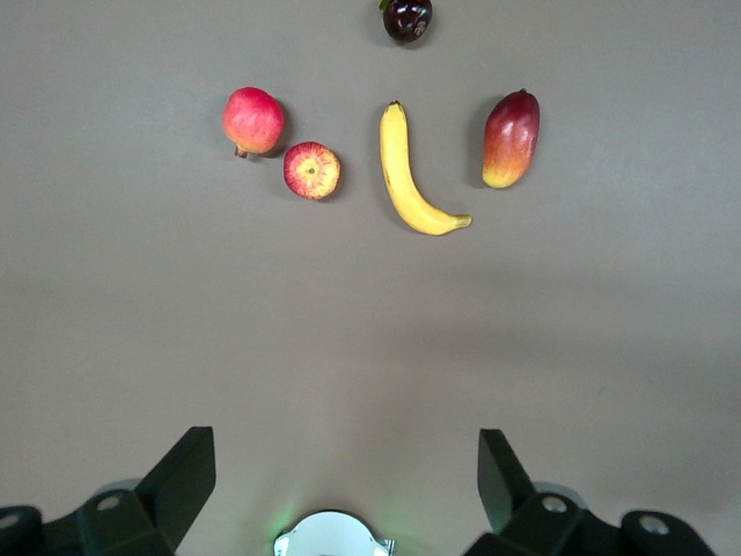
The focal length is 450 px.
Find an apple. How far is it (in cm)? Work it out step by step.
Location: (309, 162)
Endpoints: (312, 141), (312, 198)
Apparent size = 198 − 141 = 57 px
True size ≈ 7.0 cm
Distance = focal length × true size ÷ apparent size = 450 × 7.0 ÷ 57 = 55.3 cm
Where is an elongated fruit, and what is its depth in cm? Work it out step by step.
Location: (513, 124)
Endpoints: (508, 185), (514, 93)
Apparent size = √((514 − 508)² + (185 − 93)²) = 92 px
True size ≈ 11.4 cm
Distance = focal length × true size ÷ apparent size = 450 × 11.4 ÷ 92 = 55.8 cm
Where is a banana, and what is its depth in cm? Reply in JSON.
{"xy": [423, 217], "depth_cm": 60.0}
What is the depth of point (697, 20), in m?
0.576
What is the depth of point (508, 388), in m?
0.685
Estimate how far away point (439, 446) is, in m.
0.707
